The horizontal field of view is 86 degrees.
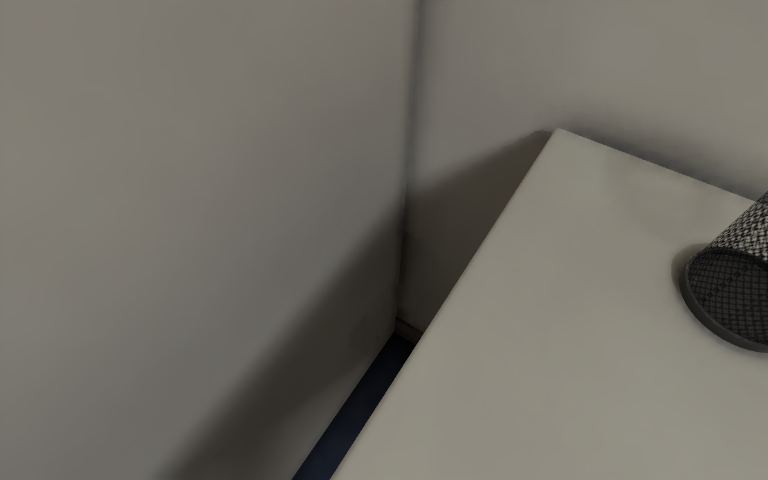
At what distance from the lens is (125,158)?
23.7 cm

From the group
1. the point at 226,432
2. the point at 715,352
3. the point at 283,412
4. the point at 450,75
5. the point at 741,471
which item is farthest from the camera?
the point at 283,412

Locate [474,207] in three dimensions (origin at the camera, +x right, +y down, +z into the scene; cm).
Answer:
(13.2, -4.7, 60.6)

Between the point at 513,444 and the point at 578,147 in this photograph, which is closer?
the point at 513,444

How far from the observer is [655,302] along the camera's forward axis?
0.30 metres

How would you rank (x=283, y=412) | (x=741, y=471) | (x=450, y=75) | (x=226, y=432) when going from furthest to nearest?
(x=283, y=412)
(x=226, y=432)
(x=450, y=75)
(x=741, y=471)

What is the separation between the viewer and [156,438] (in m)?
0.39

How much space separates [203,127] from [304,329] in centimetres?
36.2

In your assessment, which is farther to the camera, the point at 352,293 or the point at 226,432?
the point at 352,293

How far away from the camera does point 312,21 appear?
0.31 m

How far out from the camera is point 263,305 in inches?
17.66

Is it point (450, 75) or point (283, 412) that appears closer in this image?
point (450, 75)

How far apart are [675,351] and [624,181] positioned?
0.529 ft

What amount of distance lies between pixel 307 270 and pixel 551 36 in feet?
1.17

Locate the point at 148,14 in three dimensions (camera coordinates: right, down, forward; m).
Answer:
(-0.121, -0.115, 0.212)

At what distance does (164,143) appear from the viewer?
25.4 cm

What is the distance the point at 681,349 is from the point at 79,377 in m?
0.41

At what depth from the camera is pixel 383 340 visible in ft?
3.42

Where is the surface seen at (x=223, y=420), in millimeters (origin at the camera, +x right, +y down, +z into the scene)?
(-191, 215, 493)

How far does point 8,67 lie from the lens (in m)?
0.17

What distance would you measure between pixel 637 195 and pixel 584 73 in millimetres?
126

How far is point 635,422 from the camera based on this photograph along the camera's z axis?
0.26 metres

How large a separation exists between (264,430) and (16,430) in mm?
405
